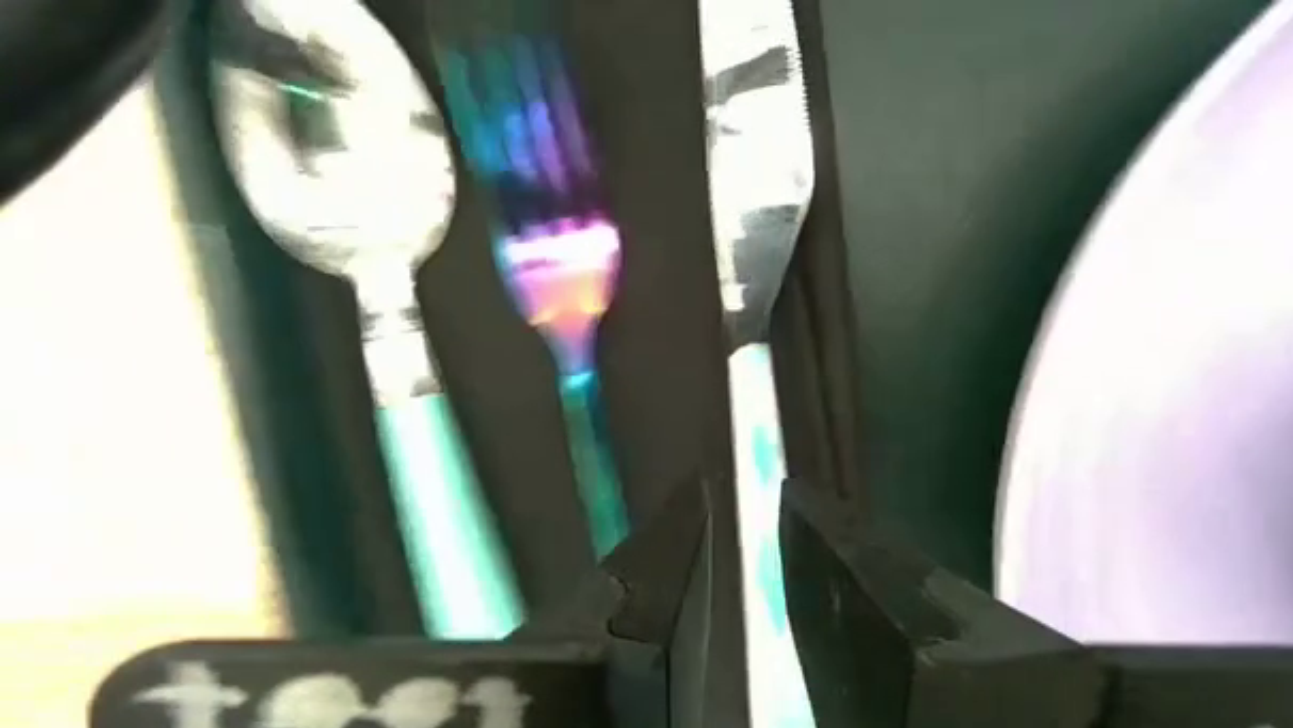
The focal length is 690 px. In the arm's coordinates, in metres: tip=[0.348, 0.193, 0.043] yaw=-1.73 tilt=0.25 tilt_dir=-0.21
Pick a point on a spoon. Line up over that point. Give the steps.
Spoon: at (342, 129)
Spot straight below the gripper: (733, 457)
Gap right in the picture ≈ -0.081 m
Gap up in the picture ≈ 0.069 m
Picture right, in the arm's axes = (cos(yaw), sin(yaw)) = (cos(-1.73), sin(-1.73)) = (-0.159, -0.987)
Picture up, in the arm's axes = (-sin(yaw), cos(yaw)) = (0.987, -0.159)
Move = gap right × picture right + gap up × picture up = -0.081 × (-0.159, -0.987) + 0.069 × (0.987, -0.159) = (0.081, 0.069) m
New position = tip + move = (0.348, 0.193) + (0.081, 0.069) = (0.429, 0.262) m
Distance to move = √(0.081² + 0.069²) = 0.106 m
Lined up before the move (within 0.02 m)? 0.106 ≥ 0.02, so no
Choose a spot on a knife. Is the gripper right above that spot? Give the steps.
Knife: at (747, 129)
Spot straight below the gripper: (733, 457)
Gap right in the picture ≈ 0.002 m
Gap up in the picture ≈ 0.069 m
Picture right, in the arm's axes = (cos(yaw), sin(yaw)) = (cos(-1.73), sin(-1.73)) = (-0.159, -0.987)
Picture up, in the arm's axes = (-sin(yaw), cos(yaw)) = (0.987, -0.159)
Move = gap right × picture right + gap up × picture up = 0.002 × (-0.159, -0.987) + 0.069 × (0.987, -0.159) = (0.068, -0.013) m
New position = tip + move = (0.348, 0.193) + (0.068, -0.013) = (0.416, 0.180) m
Distance to move = √(0.068² + (-0.013)²) = 0.069 m
Lined up (within 0.02 m)? 0.069 ≥ 0.02, so no
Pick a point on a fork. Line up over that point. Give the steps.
Fork: at (551, 203)
Spot straight below the gripper: (733, 457)
Gap right in the picture ≈ -0.039 m
Gap up in the picture ≈ 0.054 m
Picture right, in the arm's axes = (cos(yaw), sin(yaw)) = (cos(-1.73), sin(-1.73)) = (-0.159, -0.987)
Picture up, in the arm's axes = (-sin(yaw), cos(yaw)) = (0.987, -0.159)
Move = gap right × picture right + gap up × picture up = -0.039 × (-0.159, -0.987) + 0.054 × (0.987, -0.159) = (0.059, 0.030) m
New position = tip + move = (0.348, 0.193) + (0.059, 0.030) = (0.407, 0.223) m
Distance to move = √(0.059² + 0.030²) = 0.066 m
Lined up before the move (within 0.02 m)? 0.066 ≥ 0.02, so no
